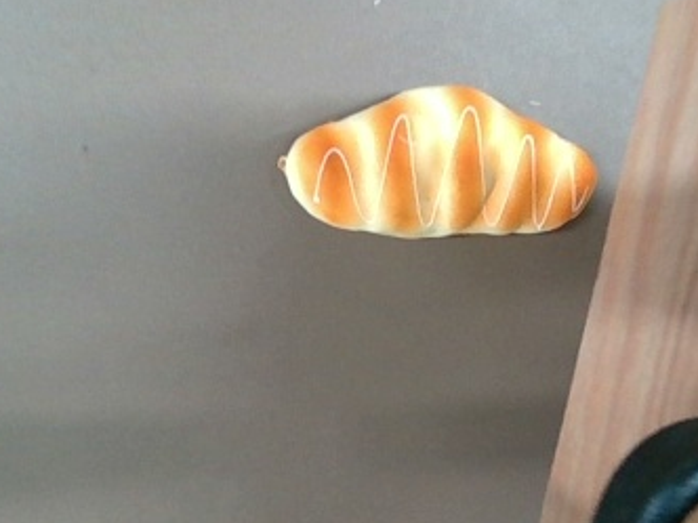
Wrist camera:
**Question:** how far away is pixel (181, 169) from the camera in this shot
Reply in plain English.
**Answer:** The range from the camera to pixel (181, 169) is 35.6 cm.

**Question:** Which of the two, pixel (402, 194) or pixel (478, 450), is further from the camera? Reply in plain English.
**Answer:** From the camera's viewpoint, the farther of pixel (402, 194) and pixel (478, 450) is pixel (478, 450).

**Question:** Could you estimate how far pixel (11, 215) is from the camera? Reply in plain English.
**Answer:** Pixel (11, 215) lies at roughly 35.1 cm from the camera.

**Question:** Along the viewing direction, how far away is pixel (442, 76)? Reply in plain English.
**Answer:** The camera is separated from pixel (442, 76) by 36.2 cm.

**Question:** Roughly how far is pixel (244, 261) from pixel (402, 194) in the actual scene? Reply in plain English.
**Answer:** As the crow flies, pixel (244, 261) to pixel (402, 194) is 7.9 cm.

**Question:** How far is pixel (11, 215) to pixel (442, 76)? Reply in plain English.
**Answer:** The distance from pixel (11, 215) to pixel (442, 76) is 19.1 cm.

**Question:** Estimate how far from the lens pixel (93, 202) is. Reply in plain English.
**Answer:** In camera coordinates, pixel (93, 202) has a depth of 35.4 cm.

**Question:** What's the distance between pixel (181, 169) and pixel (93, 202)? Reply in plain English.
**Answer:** Straight-line distance, pixel (181, 169) to pixel (93, 202): 3.9 cm.

